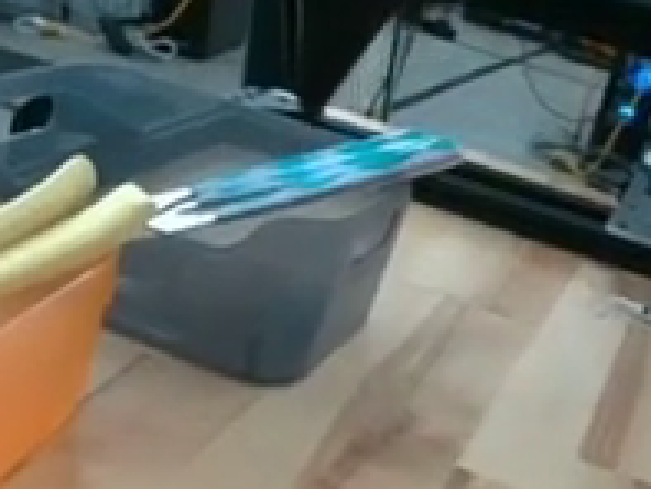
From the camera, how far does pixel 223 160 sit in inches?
27.60

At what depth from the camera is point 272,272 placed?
1.499 feet

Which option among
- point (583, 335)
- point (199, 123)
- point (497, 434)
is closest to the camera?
point (497, 434)

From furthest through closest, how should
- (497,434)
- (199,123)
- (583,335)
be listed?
(199,123)
(583,335)
(497,434)

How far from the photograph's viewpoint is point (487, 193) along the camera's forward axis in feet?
2.530

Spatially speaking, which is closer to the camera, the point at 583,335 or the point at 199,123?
the point at 583,335

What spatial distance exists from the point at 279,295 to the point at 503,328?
0.175 meters

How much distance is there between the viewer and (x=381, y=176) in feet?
1.660

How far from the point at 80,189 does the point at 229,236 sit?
0.070 m

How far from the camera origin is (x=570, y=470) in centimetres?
45.3

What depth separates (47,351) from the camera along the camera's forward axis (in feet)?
1.210

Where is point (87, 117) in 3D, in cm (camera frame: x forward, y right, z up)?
(64.5, -13.5, 7.1)

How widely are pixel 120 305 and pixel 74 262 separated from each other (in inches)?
3.86

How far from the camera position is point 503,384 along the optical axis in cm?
51.9

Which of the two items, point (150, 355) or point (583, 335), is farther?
point (583, 335)

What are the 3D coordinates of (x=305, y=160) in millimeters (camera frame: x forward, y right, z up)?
(527, -8, 39)

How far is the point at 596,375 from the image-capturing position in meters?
0.555

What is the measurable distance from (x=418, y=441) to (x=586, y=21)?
0.785m

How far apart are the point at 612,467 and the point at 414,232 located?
273mm

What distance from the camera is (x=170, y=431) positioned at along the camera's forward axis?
42.3 centimetres

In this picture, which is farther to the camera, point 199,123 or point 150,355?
point 199,123

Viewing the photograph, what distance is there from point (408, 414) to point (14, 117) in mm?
248

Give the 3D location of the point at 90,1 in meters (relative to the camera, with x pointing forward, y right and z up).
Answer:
(5.438, -1.111, 1.150)
